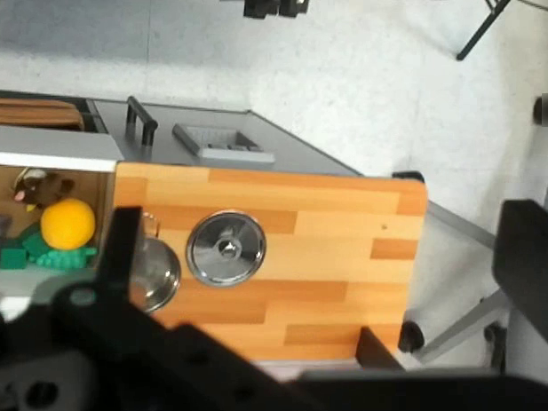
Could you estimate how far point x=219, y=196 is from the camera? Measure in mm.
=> Around 737 millimeters
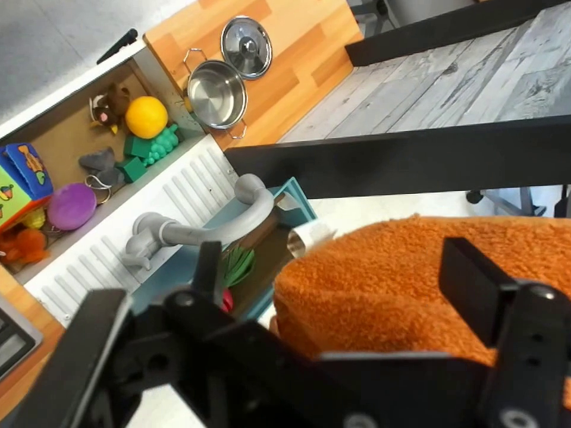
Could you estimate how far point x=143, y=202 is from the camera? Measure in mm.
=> Around 568 millimeters
